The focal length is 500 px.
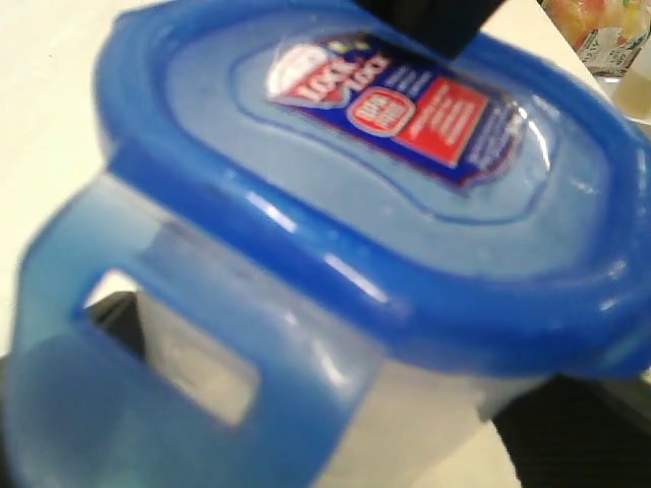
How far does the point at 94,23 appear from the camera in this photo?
422 mm

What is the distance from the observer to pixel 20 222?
258 mm

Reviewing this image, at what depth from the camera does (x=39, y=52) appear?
375mm

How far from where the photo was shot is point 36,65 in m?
0.362

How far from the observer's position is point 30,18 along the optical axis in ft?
1.332

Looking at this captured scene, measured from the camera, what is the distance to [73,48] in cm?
38.8

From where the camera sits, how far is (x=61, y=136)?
31.2 centimetres

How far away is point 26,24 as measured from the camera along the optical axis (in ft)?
1.308

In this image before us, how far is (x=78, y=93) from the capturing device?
1.148 feet
